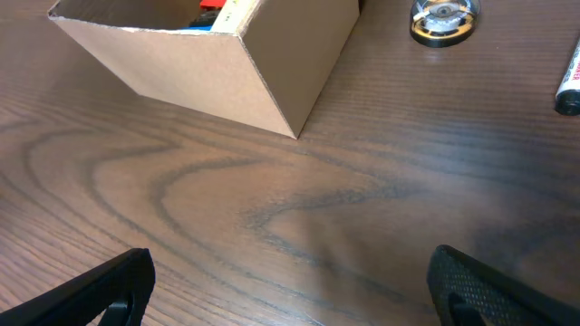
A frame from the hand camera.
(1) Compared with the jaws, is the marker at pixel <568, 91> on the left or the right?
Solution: The answer is right.
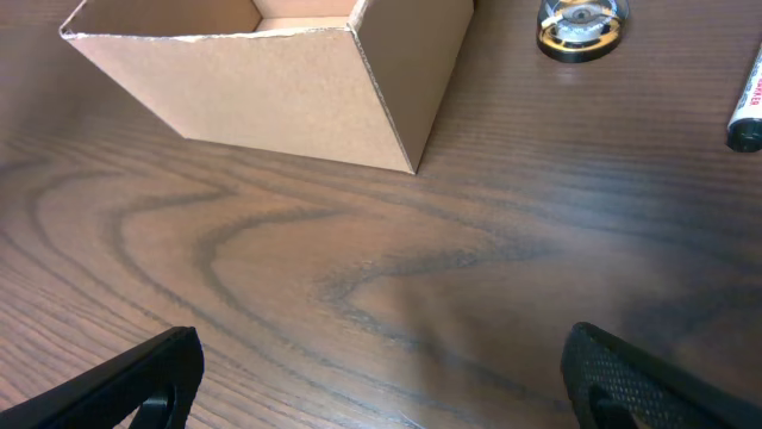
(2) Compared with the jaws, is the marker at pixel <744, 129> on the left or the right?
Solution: The answer is right.
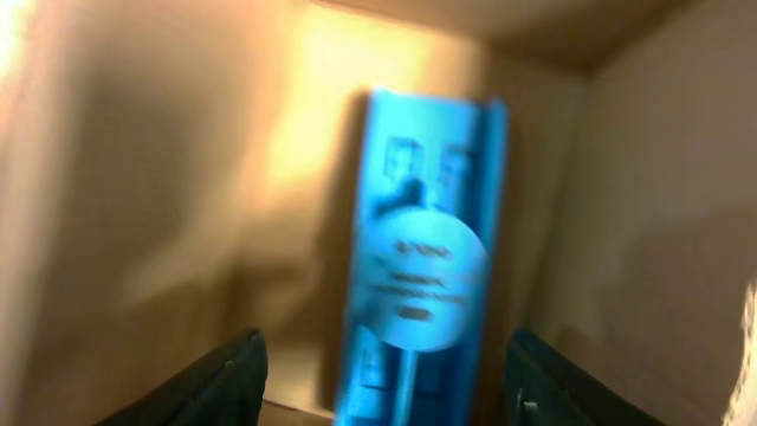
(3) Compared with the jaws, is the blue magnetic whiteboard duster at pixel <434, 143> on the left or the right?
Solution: The answer is right.
